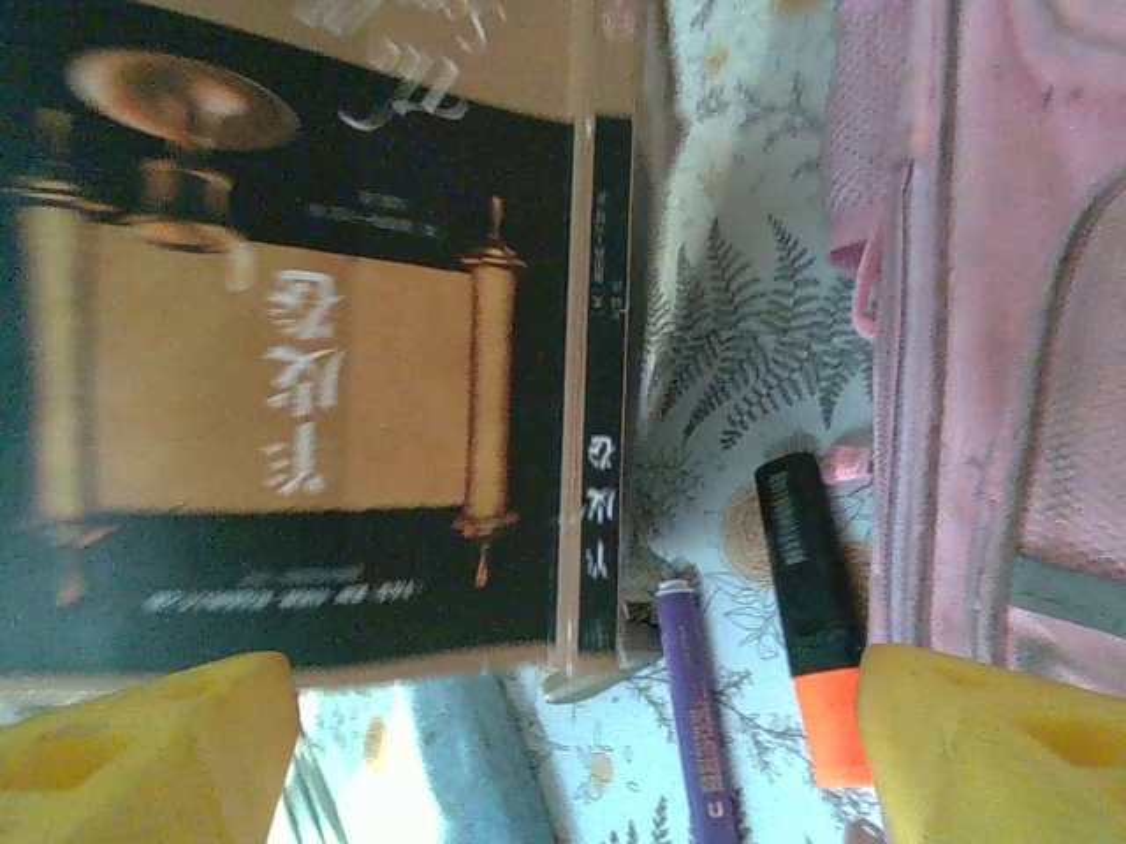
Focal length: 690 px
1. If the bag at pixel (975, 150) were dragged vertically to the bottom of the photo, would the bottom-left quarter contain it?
No
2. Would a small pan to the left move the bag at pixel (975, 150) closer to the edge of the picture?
Yes
